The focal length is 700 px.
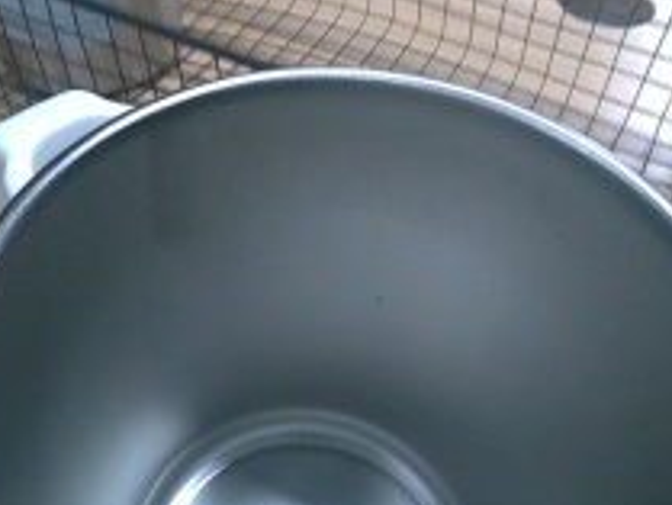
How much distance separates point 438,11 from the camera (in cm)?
37.0

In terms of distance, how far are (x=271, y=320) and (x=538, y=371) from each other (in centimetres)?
3.9

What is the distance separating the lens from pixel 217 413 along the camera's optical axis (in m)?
0.112

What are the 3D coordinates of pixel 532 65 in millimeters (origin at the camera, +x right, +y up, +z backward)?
(93, 89, -341)

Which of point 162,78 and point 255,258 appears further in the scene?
point 162,78

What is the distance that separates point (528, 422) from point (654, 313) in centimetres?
2.5

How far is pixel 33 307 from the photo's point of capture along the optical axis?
0.247 ft

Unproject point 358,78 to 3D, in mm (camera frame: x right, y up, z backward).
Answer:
(3, 22, -88)

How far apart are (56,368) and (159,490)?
0.033 metres

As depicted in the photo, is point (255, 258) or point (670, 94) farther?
point (670, 94)

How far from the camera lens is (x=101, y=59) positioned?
28.9 centimetres

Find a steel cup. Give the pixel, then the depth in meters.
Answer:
(368,390), 0.115 meters

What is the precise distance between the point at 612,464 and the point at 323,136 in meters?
0.054

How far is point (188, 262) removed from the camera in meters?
0.095

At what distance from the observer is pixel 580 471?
9.2 cm

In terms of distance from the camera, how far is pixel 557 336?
94 millimetres

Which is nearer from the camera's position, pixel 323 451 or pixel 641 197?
pixel 641 197

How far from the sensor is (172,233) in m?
0.091
